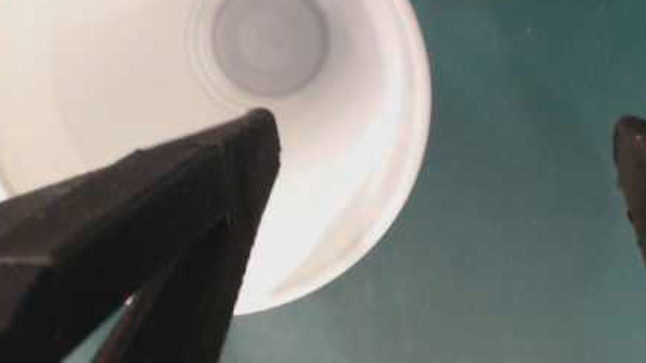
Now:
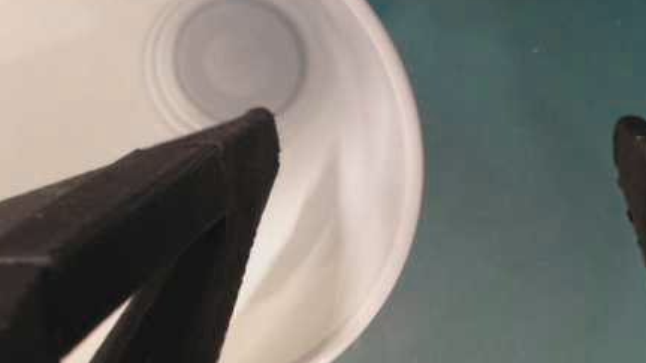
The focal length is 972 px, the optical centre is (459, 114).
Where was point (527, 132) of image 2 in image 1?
[521, 102]
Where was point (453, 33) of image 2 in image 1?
[457, 14]
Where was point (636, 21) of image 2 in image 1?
[616, 4]
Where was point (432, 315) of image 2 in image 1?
[438, 269]
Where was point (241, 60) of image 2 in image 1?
[271, 37]
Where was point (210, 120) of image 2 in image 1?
[243, 90]
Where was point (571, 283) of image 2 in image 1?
[562, 239]
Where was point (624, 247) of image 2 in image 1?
[609, 206]
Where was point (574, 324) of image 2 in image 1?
[565, 277]
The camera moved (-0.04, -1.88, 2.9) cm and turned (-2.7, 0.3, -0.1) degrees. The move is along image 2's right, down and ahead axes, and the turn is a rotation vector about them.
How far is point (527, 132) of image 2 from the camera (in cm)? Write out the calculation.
Match in image 1: (521, 102)
Lens distortion: small
Corrected for the turn = (521, 102) rotated by (2.7, -0.3, 0.1) degrees = (516, 56)
Shift in y = 56 - 132 = -76 px
Pixels from centre = 56 - 114 = -58 px
Depth = (focal length × move down - pixels from centre × move ahead) / shift = (972 × (-1.88) - (-58) × 2.9) / (-76) = (-1827.36 - (-168.2)) / (-76) = -1659.16 / (-76) = 21.8 cm
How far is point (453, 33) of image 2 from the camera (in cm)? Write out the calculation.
Match in image 1: (457, 14)
Lens distortion: small
Corrected for the turn = (457, 14) rotated by (2.7, -0.3, 0.1) degrees = (452, -33)
Shift in y = -33 - 33 = -66 px
Pixels from centre = -33 - 114 = -147 px
Depth = (focal length × move down - pixels from centre × move ahead) / shift = (972 × (-1.88) - (-147) × 2.9) / (-66) = (-1827.36 - (-426.3)) / (-66) = -1401.06 / (-66) = 21.2 cm
